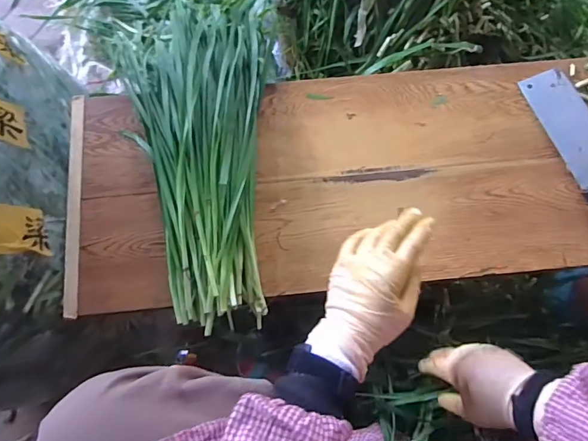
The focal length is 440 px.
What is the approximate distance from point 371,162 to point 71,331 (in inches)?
18.45

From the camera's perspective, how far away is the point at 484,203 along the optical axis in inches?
22.94

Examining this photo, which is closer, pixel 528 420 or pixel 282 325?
pixel 528 420

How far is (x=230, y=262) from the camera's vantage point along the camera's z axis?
0.543 meters

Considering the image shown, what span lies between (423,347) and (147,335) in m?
0.477

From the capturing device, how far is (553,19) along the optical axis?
2.568 feet

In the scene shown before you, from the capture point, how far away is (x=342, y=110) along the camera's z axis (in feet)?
2.007

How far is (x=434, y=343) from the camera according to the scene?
0.617 meters

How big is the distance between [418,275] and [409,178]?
17.3 centimetres

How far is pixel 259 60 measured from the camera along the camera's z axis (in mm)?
622

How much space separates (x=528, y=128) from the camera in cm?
59.8

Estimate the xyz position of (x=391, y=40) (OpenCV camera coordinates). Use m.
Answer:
(0.159, -0.294, 0.687)

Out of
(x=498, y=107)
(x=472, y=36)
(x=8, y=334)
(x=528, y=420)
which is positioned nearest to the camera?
(x=528, y=420)

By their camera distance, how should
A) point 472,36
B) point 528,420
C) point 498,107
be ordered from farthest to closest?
point 472,36 → point 498,107 → point 528,420

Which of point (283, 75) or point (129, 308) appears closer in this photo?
point (129, 308)

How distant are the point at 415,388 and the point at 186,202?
0.394 m

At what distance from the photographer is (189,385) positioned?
0.425 m

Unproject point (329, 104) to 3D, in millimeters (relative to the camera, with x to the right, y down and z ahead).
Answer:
(51, -165, 613)

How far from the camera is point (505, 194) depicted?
0.581 meters

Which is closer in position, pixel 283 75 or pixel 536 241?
pixel 536 241

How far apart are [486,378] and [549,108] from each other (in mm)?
385

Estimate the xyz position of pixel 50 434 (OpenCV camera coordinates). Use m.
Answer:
(-0.196, 0.171, 0.379)

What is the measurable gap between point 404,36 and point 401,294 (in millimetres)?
451
